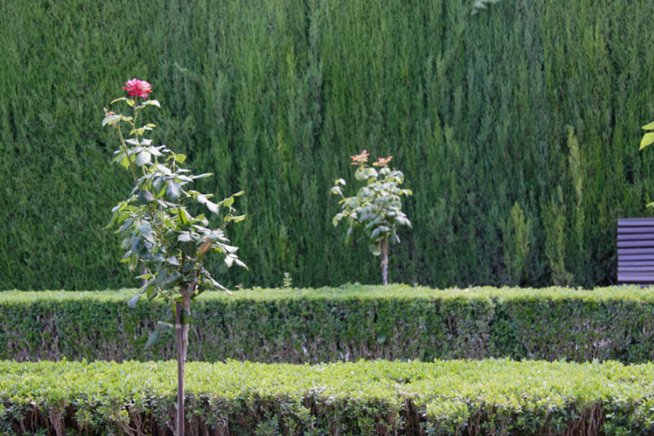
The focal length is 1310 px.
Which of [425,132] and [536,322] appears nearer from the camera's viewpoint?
[536,322]

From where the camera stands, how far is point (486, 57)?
15780mm

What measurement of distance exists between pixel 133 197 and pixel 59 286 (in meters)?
11.6

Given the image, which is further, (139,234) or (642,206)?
(642,206)

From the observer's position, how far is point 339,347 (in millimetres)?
10621

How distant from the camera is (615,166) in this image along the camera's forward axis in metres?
14.9

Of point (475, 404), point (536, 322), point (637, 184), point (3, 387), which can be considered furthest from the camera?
point (637, 184)

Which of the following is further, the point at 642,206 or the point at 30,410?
the point at 642,206

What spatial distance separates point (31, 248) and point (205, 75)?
10.6 feet

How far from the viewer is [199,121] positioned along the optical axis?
17.2 meters

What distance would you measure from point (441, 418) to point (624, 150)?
32.4 ft

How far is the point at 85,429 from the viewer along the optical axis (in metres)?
6.46

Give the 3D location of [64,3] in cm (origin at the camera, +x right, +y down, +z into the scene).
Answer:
(-347, -283, 1734)

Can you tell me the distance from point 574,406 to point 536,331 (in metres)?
4.36

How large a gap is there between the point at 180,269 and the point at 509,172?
32.9 ft

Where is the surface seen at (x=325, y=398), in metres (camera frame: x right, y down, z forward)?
(-0.01, 0.84, 6.09)

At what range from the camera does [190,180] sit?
5813mm

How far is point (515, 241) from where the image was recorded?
15.1m

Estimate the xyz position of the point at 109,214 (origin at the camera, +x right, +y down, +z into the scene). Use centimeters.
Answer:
(-284, -5, 1716)

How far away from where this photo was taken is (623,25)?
15020mm

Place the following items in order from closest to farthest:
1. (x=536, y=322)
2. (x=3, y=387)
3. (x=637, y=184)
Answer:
(x=3, y=387) → (x=536, y=322) → (x=637, y=184)

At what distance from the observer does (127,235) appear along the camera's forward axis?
6537mm

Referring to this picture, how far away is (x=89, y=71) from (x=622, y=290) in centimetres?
912
